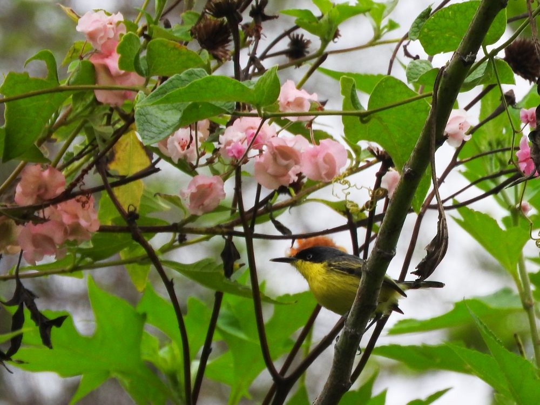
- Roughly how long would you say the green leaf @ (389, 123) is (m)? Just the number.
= 0.072
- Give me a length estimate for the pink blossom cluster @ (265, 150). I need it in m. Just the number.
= 0.090
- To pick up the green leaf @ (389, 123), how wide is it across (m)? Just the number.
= 0.042
